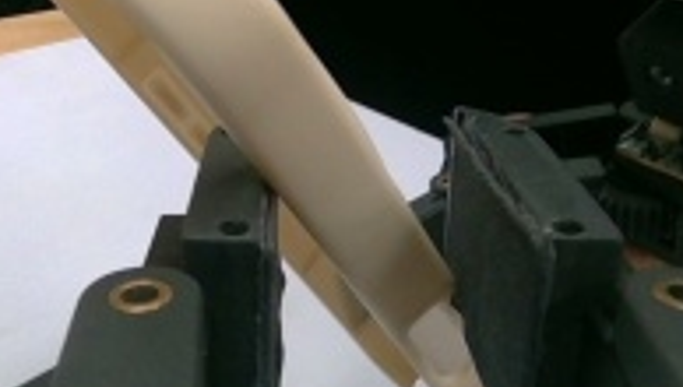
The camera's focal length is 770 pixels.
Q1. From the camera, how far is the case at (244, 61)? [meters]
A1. 0.084

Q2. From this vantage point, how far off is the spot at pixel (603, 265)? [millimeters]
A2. 77

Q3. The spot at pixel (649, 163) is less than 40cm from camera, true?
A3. Yep

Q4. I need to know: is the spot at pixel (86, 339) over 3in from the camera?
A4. Nope

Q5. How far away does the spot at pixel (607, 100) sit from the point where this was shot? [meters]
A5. 1.205

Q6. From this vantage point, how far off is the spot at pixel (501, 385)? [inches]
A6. 3.5

